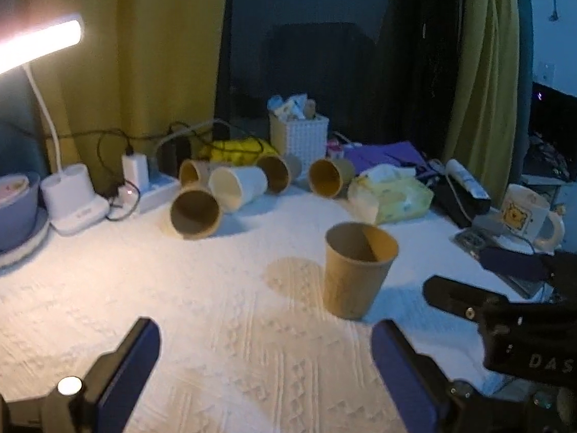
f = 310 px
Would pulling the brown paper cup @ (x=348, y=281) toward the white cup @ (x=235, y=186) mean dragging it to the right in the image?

no

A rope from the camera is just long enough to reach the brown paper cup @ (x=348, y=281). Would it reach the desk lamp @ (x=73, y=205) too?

no

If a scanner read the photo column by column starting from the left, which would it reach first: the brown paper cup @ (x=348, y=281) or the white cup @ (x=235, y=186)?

the white cup

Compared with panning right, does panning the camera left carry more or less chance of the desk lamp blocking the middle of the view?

more

